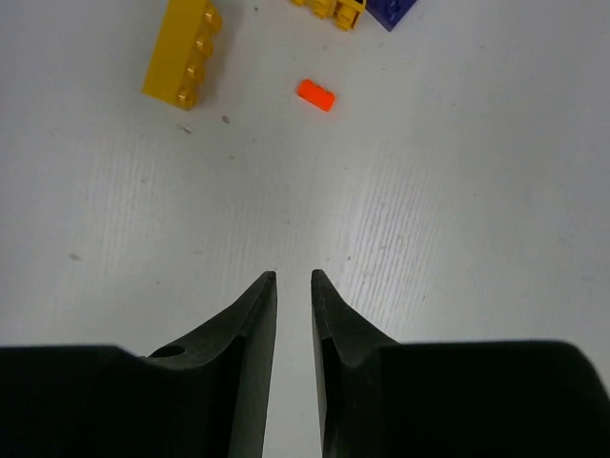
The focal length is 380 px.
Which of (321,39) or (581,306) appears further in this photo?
(581,306)

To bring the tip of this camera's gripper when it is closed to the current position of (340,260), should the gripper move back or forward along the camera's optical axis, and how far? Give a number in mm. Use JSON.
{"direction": "forward", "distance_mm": 120}

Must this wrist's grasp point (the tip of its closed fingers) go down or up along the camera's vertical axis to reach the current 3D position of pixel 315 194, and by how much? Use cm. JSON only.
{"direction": "up", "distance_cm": 4.5}

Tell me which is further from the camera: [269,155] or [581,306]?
[581,306]

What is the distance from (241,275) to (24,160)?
16.3 cm

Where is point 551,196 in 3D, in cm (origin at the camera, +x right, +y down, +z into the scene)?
(17.3, -2.5, 26.4)

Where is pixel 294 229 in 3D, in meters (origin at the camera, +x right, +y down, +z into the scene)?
(-0.009, -0.002, 0.263)

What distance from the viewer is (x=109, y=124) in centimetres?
24.5

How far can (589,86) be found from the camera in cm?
24.9

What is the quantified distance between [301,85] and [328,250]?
0.111m

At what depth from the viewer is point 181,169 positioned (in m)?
0.253

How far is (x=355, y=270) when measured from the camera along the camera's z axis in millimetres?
270

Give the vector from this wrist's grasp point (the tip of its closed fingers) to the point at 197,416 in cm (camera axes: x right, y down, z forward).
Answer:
(-1.0, 0.7, -9.6)

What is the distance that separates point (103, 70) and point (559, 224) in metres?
0.328

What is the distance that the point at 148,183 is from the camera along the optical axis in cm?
25.4

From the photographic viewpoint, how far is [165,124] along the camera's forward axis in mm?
246

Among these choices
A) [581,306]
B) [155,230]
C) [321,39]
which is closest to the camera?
[321,39]

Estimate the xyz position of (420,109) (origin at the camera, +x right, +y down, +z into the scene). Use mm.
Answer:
(76, -81, 249)

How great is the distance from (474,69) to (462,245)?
119mm

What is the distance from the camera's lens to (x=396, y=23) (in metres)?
0.231

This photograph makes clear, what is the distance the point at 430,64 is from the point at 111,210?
0.770 ft

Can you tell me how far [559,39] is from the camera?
0.797 feet

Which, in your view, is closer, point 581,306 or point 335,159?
point 335,159

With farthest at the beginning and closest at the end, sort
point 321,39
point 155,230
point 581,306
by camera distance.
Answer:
point 581,306 → point 155,230 → point 321,39

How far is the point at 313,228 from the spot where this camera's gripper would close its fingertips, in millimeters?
117

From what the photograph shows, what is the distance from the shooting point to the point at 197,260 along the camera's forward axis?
0.266 m

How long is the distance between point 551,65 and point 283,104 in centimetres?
17.9
